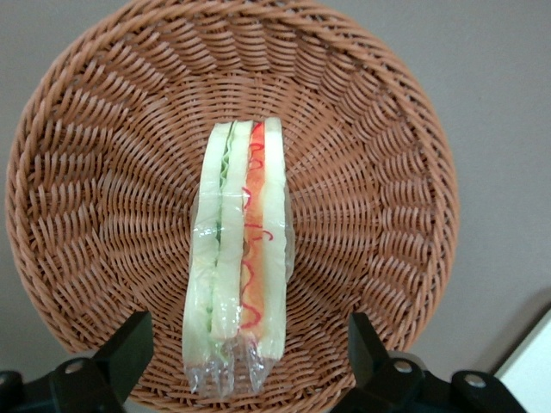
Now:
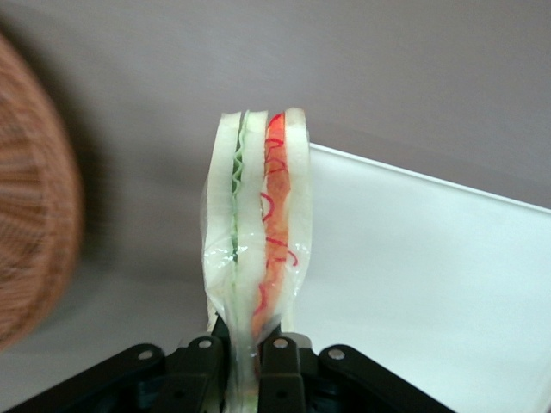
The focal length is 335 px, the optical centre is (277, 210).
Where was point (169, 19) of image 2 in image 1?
[527, 156]
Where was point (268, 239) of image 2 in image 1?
moved
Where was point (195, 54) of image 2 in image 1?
[534, 191]
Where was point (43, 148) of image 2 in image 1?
[435, 258]
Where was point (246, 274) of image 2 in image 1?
moved
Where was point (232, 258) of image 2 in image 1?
moved
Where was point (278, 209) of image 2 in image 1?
moved
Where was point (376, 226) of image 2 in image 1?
out of view
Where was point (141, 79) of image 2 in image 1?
[478, 198]
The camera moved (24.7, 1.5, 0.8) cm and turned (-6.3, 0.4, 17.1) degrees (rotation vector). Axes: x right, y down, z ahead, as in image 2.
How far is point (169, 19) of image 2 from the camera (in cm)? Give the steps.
Match in image 1: (527, 156)
Lens distortion: small
With the camera's turn undone = (527, 156) rotated by (6.3, -0.4, -17.1) degrees = (499, 44)
Parallax in x = 499 − 169 = 330 px
Pixels from centre = 499 − 277 = 222 px
Depth = (focal length × move right − pixels from centre × move ahead) / parallax = (335 × 24.7 − 222 × 0.8) / 330 = (8274.5 − 177.6) / 330 = 8096.9 / 330 = 24.5 cm
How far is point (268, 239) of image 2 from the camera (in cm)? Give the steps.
Match in image 1: it moved, so can't triangulate
Depth ≈ 13.8 cm
